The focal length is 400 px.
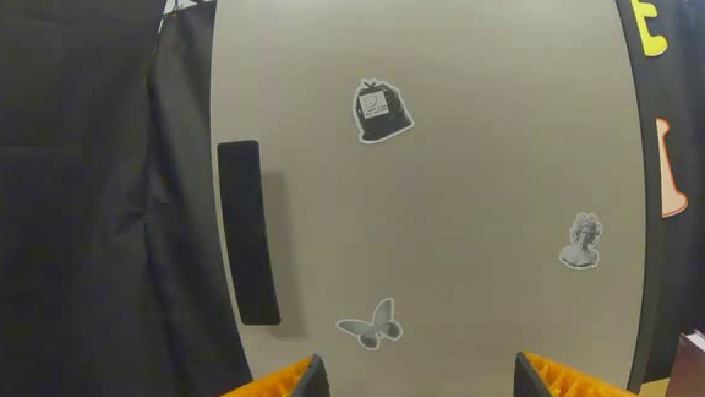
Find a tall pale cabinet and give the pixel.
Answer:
(428, 189)

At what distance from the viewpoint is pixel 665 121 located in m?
0.659

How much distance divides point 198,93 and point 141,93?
19.2 centimetres

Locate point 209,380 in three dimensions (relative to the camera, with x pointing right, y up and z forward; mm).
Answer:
(-412, -559, 946)

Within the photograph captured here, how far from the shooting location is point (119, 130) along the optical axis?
972 millimetres

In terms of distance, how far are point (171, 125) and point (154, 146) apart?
8.4 cm

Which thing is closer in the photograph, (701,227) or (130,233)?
(701,227)

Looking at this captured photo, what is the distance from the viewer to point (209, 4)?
1108mm

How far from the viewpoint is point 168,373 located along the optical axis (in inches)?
35.84

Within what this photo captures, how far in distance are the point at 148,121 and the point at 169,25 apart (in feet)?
1.272

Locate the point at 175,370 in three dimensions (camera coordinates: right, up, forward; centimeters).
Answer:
(-51.0, -53.1, 93.6)

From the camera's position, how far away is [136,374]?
0.823 metres

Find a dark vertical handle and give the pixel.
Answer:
(246, 232)

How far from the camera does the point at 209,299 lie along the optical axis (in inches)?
38.82

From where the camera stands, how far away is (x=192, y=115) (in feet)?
3.507

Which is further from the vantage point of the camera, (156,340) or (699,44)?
(156,340)

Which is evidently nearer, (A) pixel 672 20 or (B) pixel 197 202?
(A) pixel 672 20

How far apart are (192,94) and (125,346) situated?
0.800 metres

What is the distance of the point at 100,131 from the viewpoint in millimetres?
909
